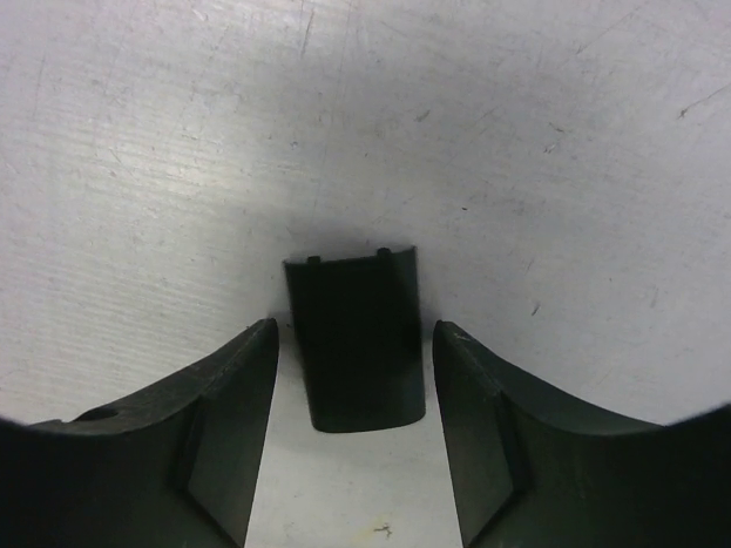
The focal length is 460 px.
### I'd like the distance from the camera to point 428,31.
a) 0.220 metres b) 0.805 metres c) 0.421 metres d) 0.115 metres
d

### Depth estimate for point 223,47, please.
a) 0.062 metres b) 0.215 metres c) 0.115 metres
c

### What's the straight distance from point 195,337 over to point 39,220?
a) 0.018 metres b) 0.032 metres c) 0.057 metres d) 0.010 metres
c

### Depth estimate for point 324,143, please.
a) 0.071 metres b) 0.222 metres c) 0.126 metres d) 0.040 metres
c

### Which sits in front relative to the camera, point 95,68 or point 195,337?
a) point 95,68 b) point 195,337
a

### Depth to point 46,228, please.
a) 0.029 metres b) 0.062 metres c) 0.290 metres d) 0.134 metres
d

